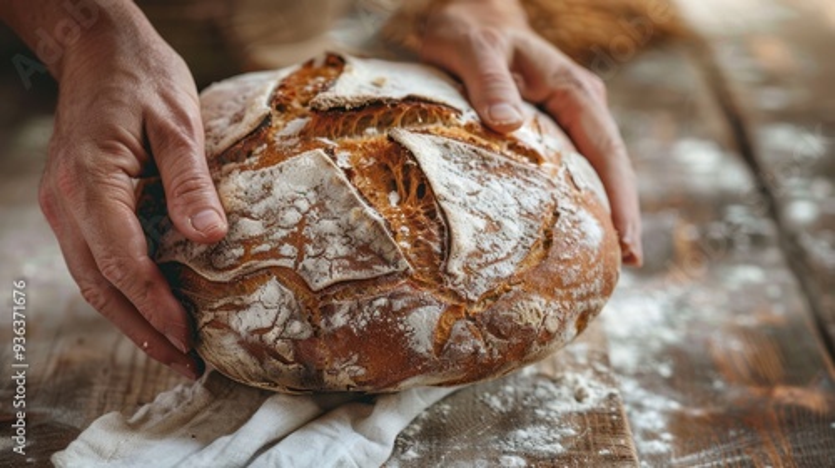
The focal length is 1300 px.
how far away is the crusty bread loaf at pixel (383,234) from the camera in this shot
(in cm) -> 66.1 centimetres
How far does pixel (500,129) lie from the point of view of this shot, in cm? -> 72.8 centimetres
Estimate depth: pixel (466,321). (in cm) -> 66.4 centimetres
